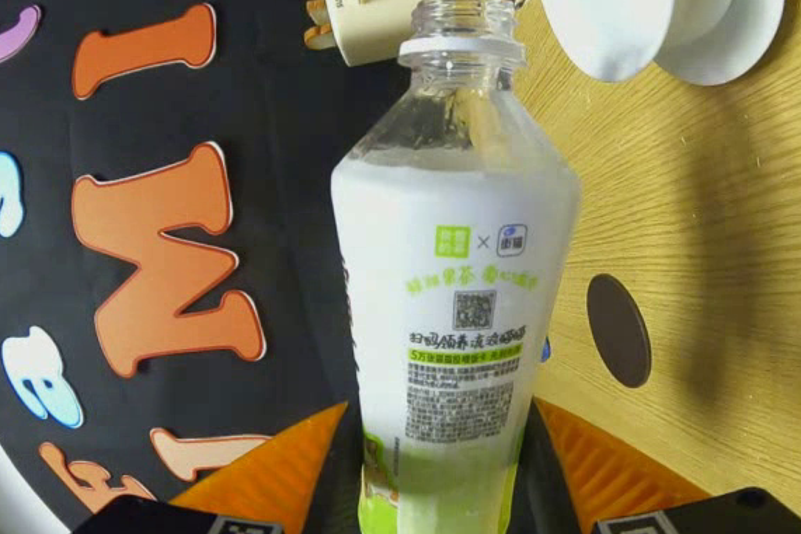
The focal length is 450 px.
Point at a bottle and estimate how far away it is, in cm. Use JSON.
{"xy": [455, 180], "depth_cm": 7.9}
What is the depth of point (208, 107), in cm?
64.7
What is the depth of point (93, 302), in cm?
60.5
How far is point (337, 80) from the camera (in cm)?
67.6
